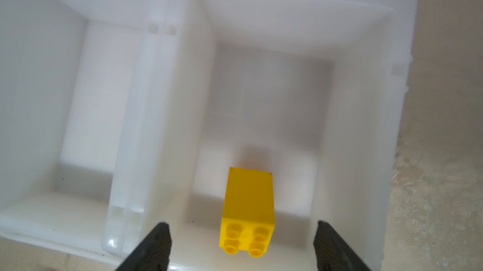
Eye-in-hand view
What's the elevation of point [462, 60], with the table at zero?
0.0 cm

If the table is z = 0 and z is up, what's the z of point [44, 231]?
4.5 cm

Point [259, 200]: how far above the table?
4.2 cm

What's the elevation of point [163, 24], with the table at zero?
8.0 cm

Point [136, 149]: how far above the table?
8.0 cm

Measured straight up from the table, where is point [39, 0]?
4.8 cm

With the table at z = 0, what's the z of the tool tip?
8.7 cm

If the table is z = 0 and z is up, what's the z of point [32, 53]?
4.5 cm

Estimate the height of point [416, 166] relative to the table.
0.0 cm

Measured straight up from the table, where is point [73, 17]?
2.2 cm

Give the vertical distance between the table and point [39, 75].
3.7 cm

